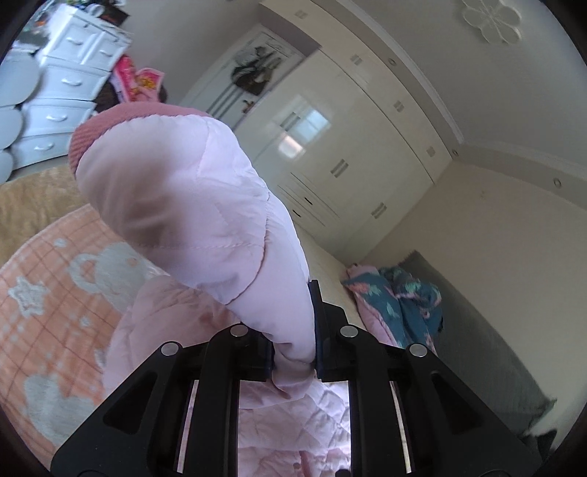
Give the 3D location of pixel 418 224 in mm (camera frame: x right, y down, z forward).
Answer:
(1626, -124, 2608)

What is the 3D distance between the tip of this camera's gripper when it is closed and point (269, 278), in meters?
0.061

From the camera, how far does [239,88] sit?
249.5 centimetres

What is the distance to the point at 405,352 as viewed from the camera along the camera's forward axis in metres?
0.062

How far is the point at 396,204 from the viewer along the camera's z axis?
111.02 inches

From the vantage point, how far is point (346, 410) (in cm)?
39.1

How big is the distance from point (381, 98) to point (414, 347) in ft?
9.672

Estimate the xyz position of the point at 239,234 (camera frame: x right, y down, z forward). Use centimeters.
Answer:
(-1.7, 0.0, 7.1)

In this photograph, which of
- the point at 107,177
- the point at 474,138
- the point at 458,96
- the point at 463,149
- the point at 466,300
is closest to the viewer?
the point at 107,177

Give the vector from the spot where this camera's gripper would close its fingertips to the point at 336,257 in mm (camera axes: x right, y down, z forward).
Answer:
(594, 280, 2918)

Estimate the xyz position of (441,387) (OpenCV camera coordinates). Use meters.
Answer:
(0.044, 0.046, 0.044)

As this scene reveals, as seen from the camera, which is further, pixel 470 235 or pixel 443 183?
pixel 443 183

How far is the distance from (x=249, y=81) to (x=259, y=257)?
10.261ft

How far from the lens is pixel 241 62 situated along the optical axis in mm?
2303

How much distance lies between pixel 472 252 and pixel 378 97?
6.735 feet

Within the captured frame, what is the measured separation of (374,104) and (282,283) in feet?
9.451

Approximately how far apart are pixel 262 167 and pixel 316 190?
697 millimetres

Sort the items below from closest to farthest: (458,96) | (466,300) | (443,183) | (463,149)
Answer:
(466,300) → (458,96) → (463,149) → (443,183)

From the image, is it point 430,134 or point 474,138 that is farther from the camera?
point 430,134

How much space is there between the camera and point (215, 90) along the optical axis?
8.163 ft

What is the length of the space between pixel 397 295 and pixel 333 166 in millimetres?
1717

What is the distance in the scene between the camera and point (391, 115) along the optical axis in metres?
2.339

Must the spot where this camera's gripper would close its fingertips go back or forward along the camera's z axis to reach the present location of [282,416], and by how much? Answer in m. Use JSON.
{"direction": "forward", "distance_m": 0.182}

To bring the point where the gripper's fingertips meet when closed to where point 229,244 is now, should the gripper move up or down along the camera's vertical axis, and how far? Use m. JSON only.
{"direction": "up", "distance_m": 0.031}

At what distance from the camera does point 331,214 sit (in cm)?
280.2

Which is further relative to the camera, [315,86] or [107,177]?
[315,86]

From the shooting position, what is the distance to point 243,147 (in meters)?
2.385
